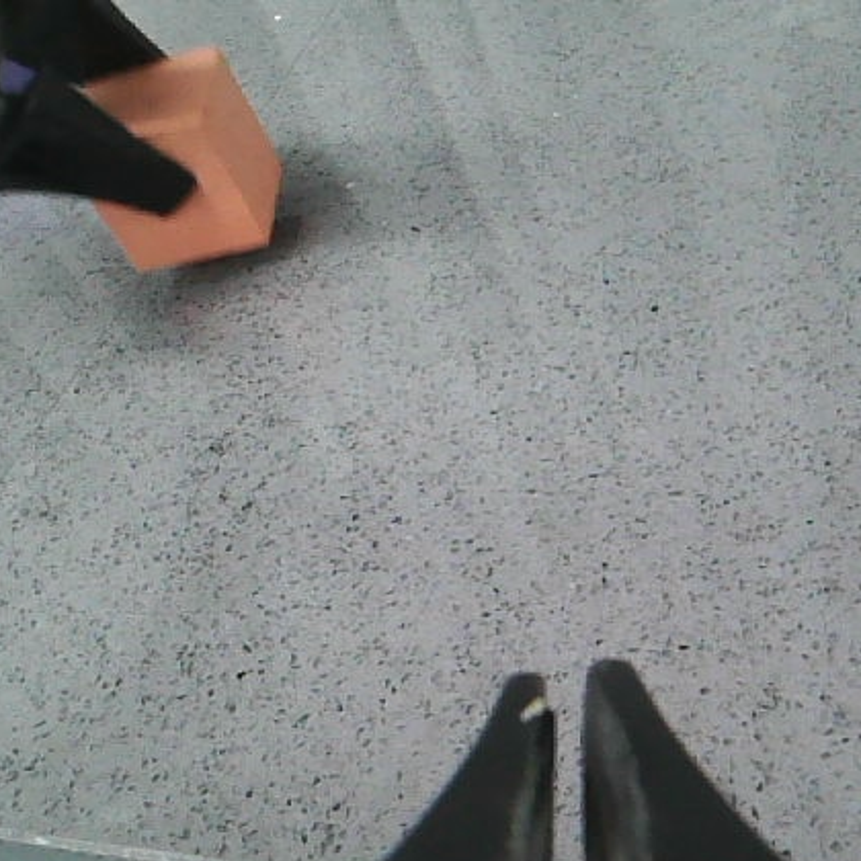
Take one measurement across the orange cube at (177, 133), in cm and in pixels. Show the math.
Real size ~ 8.0 cm
Edges: (163, 60), (203, 259)
Apparent size = sqrt((203 - 163)**2 + (259 - 60)**2) = 203 px
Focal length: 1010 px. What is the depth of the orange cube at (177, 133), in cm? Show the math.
Distance from the camera = focal length * real size / apparent size = 1010 * 8.0 / 203 = 39.8 cm
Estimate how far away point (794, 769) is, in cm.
25.0
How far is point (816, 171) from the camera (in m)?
0.41
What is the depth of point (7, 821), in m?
0.29
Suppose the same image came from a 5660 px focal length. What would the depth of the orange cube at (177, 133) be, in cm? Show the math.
Distance from the camera = focal length * real size / apparent size = 5660 * 8.0 / 203 = 223.1 cm
